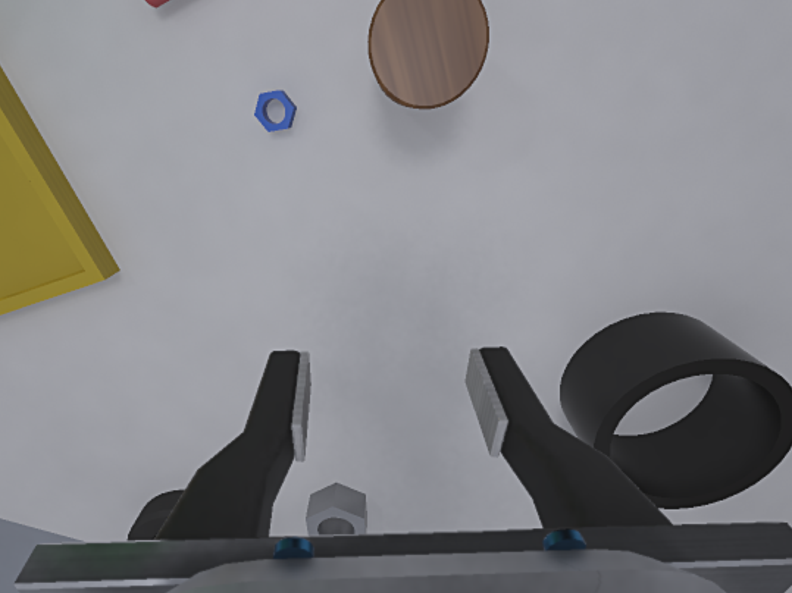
Is the cylinder right of the gripper or left of it?
=> right
How much lateral travel brings the tool tip in line with the roll of tape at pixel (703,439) (millimetres)?
=> right 188 mm
how far is the nut at pixel (263,110) away from the gripper tips
(in millimetres)
=> about 150 mm
Is the point at (85,404) inside 100 mm of the manipulator's finger tips? (Y/N)
=> N
I need to line up with the nut at pixel (337,505). How far sideways (millimetres)?
=> left 19 mm
